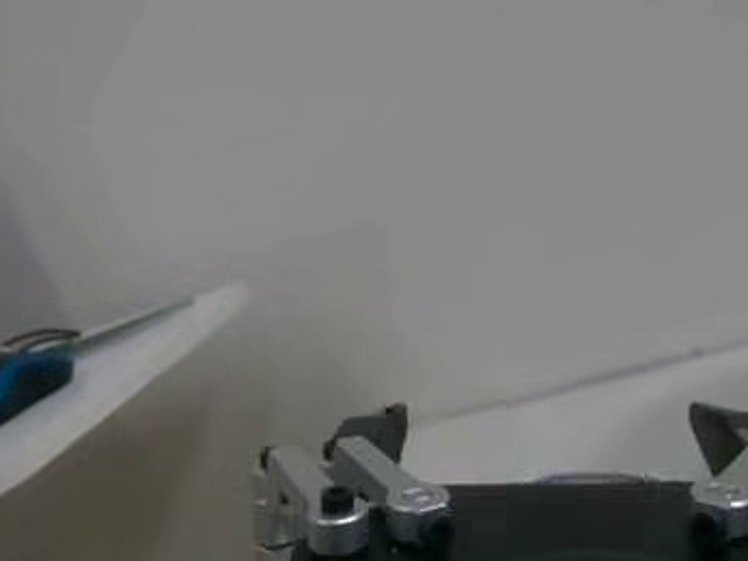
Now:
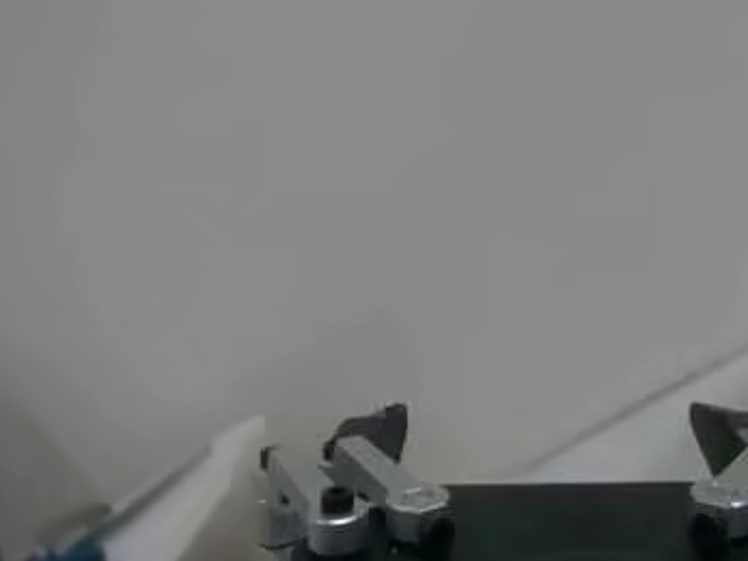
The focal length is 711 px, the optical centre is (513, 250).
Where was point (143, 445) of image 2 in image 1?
[123, 284]
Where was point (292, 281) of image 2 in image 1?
[306, 165]
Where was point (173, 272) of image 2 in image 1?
[194, 126]
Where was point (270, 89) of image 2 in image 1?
out of view
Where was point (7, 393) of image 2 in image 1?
[4, 199]
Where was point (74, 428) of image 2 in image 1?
[61, 250]
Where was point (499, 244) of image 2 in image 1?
[514, 184]
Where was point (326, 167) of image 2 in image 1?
[369, 63]
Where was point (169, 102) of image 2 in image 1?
out of view
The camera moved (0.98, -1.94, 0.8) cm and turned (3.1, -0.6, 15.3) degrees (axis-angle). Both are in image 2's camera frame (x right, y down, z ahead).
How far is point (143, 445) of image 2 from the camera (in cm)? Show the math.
In image 1: (123, 284)
Lens distortion: small
Without the rotation = (123, 284) rotated by (-3.1, 0.6, -15.3) degrees = (157, 423)
Parallax in y = 423 − 445 = -22 px
Pixels from centre = 423 − 250 = 173 px
Depth = (focal length × move down − pixels from centre × move ahead) ÷ parallax = (711 × (-1.94) − 173 × 0.8) ÷ (-22) = (-1379.34 − 138.4) ÷ (-22) = -1517.74 ÷ (-22) = 69.0 cm
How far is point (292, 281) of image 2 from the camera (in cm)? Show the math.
In image 1: (306, 165)
Lens distortion: small
Without the rotation = (306, 165) rotated by (-3.1, 0.6, -15.3) degrees = (305, 260)
Parallax in y = 260 − 281 = -21 px
Pixels from centre = 260 − 250 = 10 px
Depth = (focal length × move down − pixels from centre × move ahead) ÷ parallax = (711 × (-1.94) − 10 × 0.8) ÷ (-21) = (-1379.34 − 8) ÷ (-21) = -1387.34 ÷ (-21) = 66.1 cm
